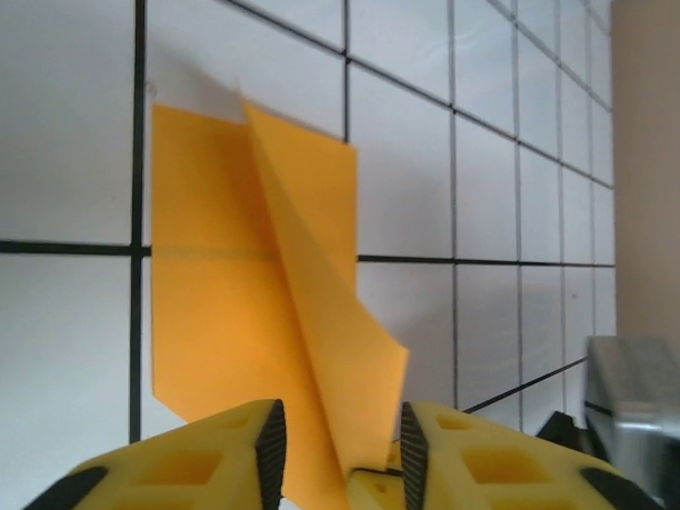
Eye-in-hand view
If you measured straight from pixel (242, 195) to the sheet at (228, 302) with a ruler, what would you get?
about 43 millimetres
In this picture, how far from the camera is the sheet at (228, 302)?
about 168 millimetres
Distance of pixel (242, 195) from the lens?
about 174 millimetres
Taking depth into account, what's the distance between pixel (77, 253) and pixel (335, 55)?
about 148 millimetres
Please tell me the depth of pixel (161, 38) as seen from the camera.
about 153 millimetres
